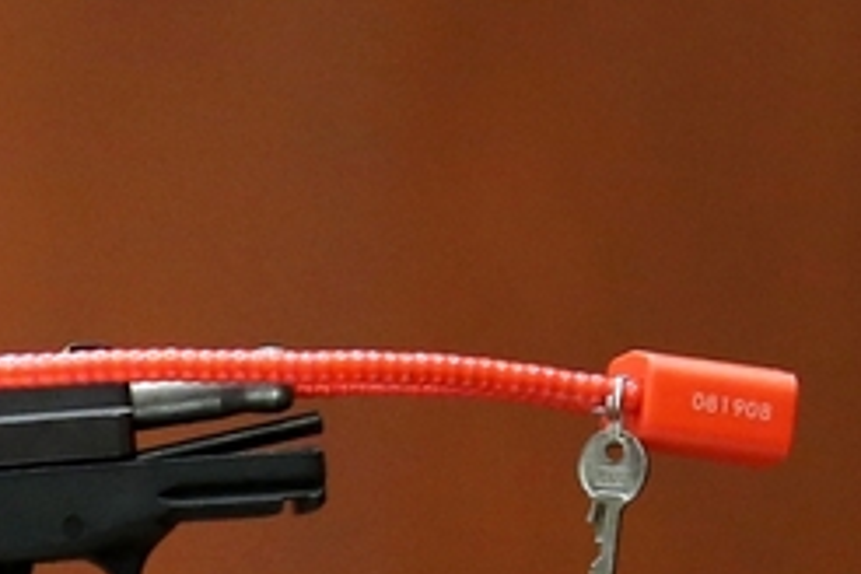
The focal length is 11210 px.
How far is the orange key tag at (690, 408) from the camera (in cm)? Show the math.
Edges: (606, 371), (799, 400)
Physical span ≈ 3.8 cm
Span in the image = sqrt((799 - 606)^2 + (400 - 371)^2) = 195 px
Distance = focal length * physical span / span in the image = 11210 * 3.8 / 195 = 218.5 cm
